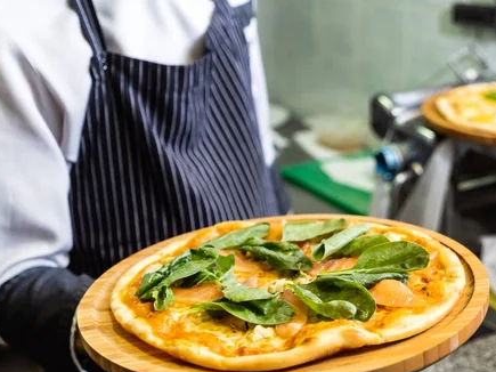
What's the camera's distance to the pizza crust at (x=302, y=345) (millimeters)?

954mm.

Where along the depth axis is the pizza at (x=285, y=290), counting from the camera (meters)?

1.042m.

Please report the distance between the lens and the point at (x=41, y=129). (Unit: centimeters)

115.5cm.

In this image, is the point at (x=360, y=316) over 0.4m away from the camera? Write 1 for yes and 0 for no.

1

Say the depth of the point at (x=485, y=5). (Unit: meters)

1.969m.

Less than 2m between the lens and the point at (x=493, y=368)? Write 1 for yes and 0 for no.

1

